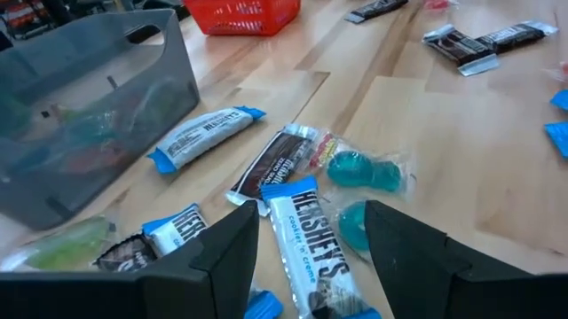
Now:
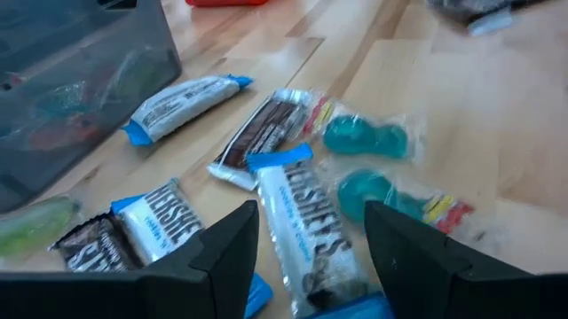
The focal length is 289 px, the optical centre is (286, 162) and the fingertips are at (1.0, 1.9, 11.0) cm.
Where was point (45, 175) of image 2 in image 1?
[80, 196]
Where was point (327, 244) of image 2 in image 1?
[329, 267]
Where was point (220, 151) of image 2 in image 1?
[236, 180]
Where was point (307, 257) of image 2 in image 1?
[312, 278]
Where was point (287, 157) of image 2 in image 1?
[295, 187]
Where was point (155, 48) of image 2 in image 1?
[176, 79]
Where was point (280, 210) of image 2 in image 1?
[289, 236]
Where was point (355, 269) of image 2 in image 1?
[352, 290]
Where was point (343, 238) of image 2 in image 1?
[342, 263]
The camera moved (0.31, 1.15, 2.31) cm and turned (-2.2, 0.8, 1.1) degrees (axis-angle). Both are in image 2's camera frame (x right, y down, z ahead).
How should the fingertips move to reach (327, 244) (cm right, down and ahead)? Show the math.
Match in image 1: (329, 267)
Lens distortion: small, but there's too little parallax to triangulate reliably
Depth by eye ≈ 10.9 cm
Right of the camera = (x - centre x) * depth / focal length = (327 - 286) * 10.9 / 289 = 1.5 cm
Down from the camera = (y - centre y) * depth / focal length = (244 - 162) * 10.9 / 289 = 3.1 cm
Offset = (right, down, depth) - fingertips = (1.5, 3.1, 10.9) - (1.0, 1.9, 11.0) = (0.5, 1.2, -0.1) cm
Between the fingers? maybe
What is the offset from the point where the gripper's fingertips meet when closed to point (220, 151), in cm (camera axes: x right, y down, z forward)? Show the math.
Match in image 1: (236, 180)
Lens distortion: small
With the camera's turn undone = (236, 180) rotated by (2.2, -0.8, -1.1) degrees = (232, 170)
Parallax in y = 170 - 151 = 19 px
Pixels from centre = 170 - 162 = 8 px
Depth = (focal length * move down - pixels from centre * move ahead) / parallax = (289 * 1.15 - 8 * 2.31) / 19 = (332.35 - 18.48) / 19 = 313.87 / 19 = 16.5 cm
Right of the camera = (x - centre x) * depth / focal length = (220 - 286) * 16.5 / 289 = -3.8 cm
Down from the camera = (y - centre y) * depth / focal length = (151 - 162) * 16.5 / 289 = -0.6 cm
Offset = (right, down, depth) - fingertips = (-3.8, -0.6, 16.5) - (1.0, 1.9, 11.0) = (-4.8, -2.5, 5.5) cm
Between the fingers? no
